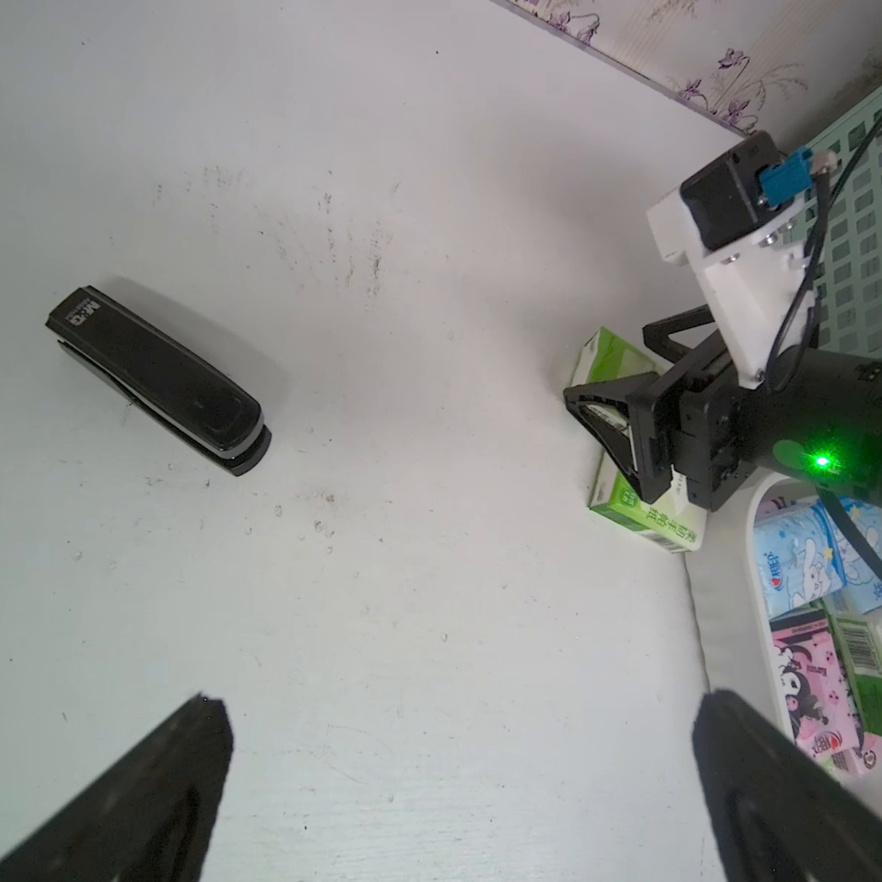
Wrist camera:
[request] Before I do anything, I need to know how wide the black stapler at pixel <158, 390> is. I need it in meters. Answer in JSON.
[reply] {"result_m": 0.031}
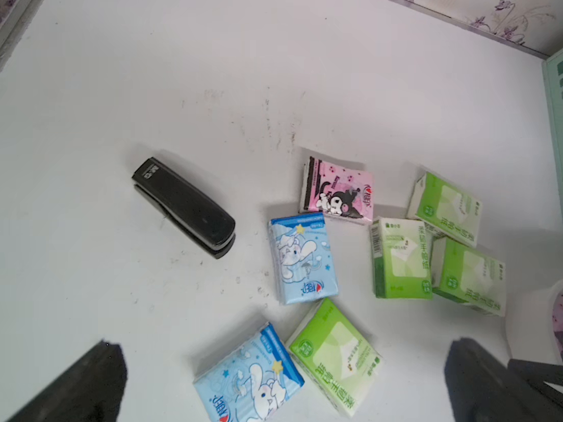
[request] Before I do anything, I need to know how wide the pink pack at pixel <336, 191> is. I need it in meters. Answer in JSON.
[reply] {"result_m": 0.049}
